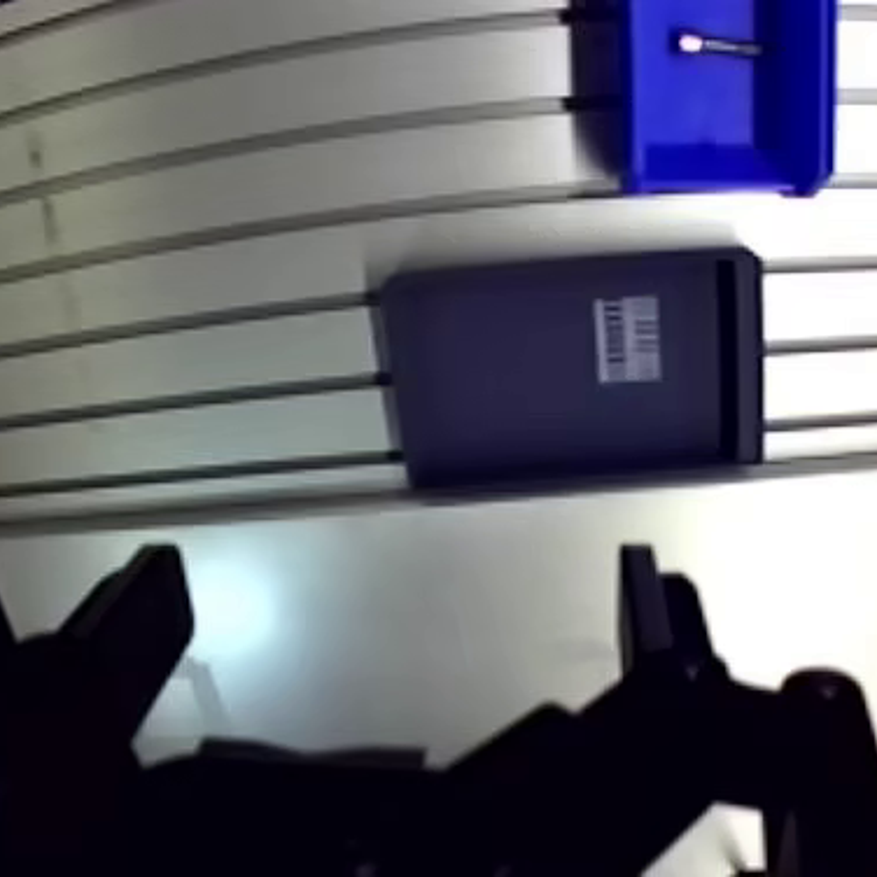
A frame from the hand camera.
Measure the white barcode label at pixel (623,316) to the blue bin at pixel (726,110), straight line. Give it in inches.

5.2 inches

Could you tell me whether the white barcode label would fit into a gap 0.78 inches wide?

no

